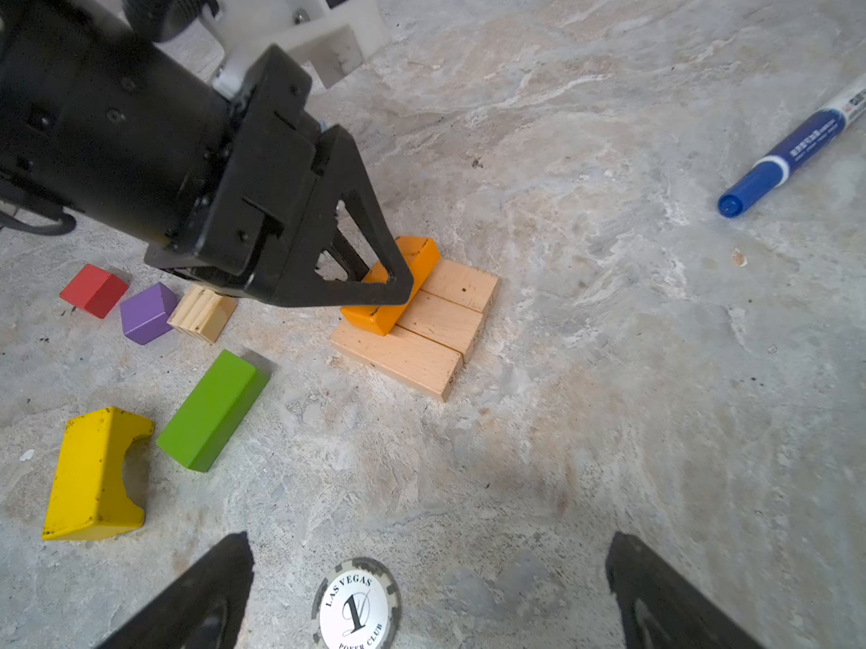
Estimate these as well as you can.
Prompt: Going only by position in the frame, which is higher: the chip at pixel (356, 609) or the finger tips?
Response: the finger tips

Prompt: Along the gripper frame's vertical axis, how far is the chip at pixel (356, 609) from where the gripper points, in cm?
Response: down by 8.7 cm

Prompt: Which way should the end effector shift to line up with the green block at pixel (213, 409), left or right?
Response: left

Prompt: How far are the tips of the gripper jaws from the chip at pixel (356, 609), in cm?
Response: 10.0 cm

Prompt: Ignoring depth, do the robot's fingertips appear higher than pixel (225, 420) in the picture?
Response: no

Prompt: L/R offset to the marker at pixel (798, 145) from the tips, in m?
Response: right by 0.220 m

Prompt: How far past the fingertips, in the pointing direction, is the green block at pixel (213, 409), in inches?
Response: 4.4 in

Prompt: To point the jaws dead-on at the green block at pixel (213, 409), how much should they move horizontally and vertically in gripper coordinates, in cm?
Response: left by 11.7 cm and down by 3.6 cm

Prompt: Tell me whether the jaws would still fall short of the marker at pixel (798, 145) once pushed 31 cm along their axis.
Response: no

